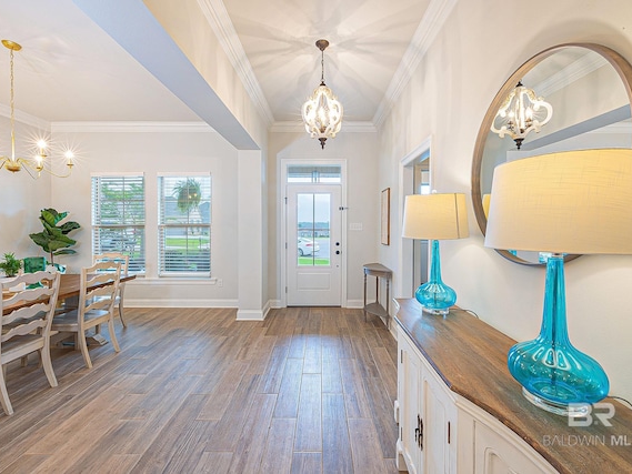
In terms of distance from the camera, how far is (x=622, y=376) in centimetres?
88

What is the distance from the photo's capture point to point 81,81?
3505 millimetres

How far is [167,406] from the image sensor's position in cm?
232

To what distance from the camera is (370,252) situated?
16.3 feet

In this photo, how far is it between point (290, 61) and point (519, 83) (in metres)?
2.36

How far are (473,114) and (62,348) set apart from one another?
15.2 feet

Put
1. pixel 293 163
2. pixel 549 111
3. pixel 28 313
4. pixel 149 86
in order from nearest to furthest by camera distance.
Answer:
pixel 549 111 → pixel 28 313 → pixel 149 86 → pixel 293 163

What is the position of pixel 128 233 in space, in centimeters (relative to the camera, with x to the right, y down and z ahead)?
(-313, -6, 503)

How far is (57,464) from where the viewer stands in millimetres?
1764

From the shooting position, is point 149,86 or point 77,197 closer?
point 149,86

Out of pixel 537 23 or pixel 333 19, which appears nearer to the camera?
pixel 537 23

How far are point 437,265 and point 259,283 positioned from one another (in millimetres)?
3083

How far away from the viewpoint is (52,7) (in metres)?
2.32

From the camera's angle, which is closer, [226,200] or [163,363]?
[163,363]

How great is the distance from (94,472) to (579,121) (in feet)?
9.29

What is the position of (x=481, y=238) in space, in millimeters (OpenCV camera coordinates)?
(931, 5, 1662)

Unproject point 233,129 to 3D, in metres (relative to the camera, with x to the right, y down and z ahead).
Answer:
(-0.92, -1.21, 3.36)

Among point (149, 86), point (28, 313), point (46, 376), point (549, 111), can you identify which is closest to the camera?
point (549, 111)

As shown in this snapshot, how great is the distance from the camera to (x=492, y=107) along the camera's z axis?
1474 mm

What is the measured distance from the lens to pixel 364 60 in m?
3.02

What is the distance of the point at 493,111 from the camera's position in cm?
147

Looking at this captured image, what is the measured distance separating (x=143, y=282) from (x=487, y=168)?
5.21m

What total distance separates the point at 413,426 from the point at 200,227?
4396mm
